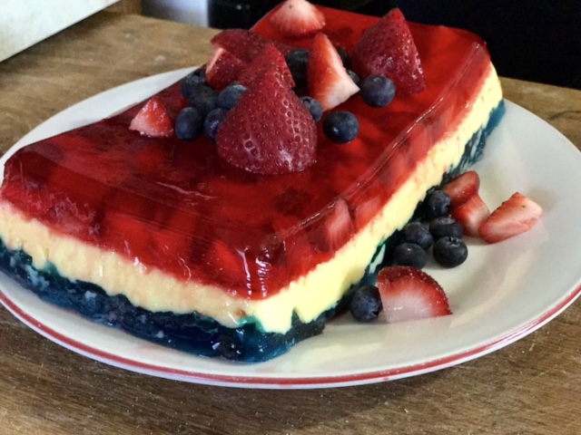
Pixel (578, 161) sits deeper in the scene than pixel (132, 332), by 7.5 cm.
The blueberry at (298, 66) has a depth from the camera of 42.4 cm.
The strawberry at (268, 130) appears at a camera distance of 36.7 cm.
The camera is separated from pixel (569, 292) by 36.0 cm.
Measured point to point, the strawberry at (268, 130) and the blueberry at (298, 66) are 6.5 cm apart.
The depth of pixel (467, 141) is 45.5 cm.
